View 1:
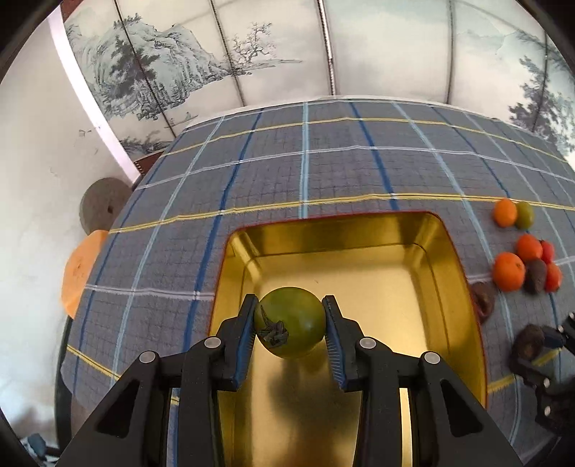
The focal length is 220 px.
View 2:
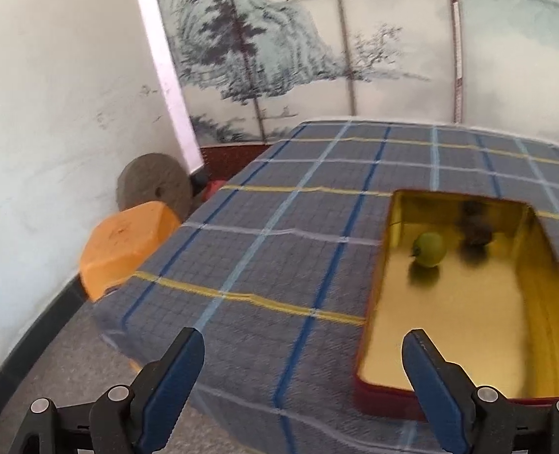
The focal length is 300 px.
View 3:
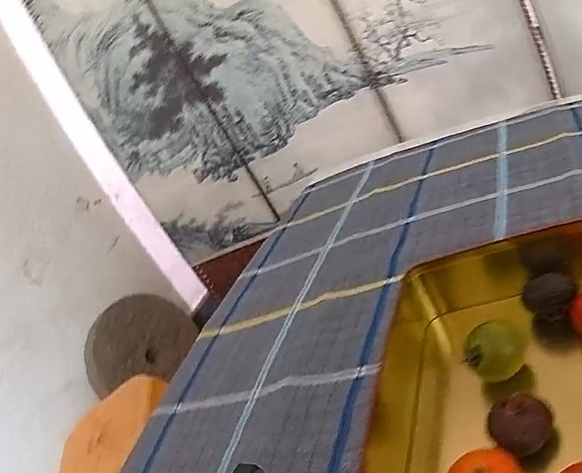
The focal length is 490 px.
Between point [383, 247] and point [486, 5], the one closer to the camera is point [383, 247].
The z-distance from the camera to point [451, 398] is 27.1cm.
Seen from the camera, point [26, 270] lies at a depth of 147.3cm.
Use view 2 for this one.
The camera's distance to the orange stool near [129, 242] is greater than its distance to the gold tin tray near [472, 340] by 55.3cm.
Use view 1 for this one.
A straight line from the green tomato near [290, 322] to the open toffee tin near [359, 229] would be 10.6cm long.
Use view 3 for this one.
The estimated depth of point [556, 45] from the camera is 84.0cm.
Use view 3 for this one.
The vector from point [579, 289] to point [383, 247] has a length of 23.7cm.
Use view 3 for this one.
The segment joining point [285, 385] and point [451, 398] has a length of 14.8cm.
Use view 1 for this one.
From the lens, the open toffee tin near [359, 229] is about 17.2cm away.
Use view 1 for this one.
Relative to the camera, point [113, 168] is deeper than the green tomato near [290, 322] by 106.0cm.
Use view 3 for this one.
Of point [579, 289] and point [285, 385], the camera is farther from point [285, 385].
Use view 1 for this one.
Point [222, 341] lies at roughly 7.7cm from the camera.
